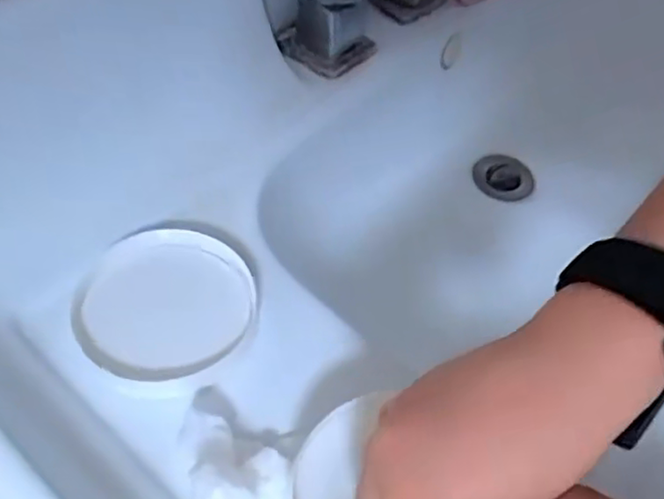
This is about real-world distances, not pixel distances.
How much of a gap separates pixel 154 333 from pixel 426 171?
0.337 meters

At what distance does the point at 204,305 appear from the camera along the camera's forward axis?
1.276 feet

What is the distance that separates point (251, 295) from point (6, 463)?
0.155 m

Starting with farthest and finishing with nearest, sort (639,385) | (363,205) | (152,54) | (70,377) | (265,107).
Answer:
(363,205), (265,107), (152,54), (70,377), (639,385)

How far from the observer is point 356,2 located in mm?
507

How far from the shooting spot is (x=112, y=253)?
1.301 ft

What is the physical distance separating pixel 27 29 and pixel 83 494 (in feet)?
0.869

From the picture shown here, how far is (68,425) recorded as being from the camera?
331 mm

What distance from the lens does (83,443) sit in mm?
325

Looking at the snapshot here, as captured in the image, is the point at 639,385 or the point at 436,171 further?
the point at 436,171

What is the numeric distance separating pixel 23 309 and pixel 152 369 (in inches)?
3.46

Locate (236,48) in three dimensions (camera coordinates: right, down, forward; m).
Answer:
(-0.072, -0.151, 0.492)

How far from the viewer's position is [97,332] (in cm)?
37.2

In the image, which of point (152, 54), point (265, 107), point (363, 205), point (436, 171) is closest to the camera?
point (152, 54)

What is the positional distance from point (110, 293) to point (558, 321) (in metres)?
0.258

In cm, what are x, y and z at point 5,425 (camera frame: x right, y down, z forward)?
(-15.5, 8.3, 31.0)

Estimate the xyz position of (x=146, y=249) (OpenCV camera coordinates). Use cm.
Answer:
(-11.4, 0.0, 40.1)

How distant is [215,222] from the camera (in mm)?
444

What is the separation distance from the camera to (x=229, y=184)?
1.542 ft

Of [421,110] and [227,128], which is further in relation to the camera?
[421,110]

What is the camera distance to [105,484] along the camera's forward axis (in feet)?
1.004

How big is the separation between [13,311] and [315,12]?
13.03 inches

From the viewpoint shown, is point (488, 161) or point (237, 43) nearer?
point (237, 43)
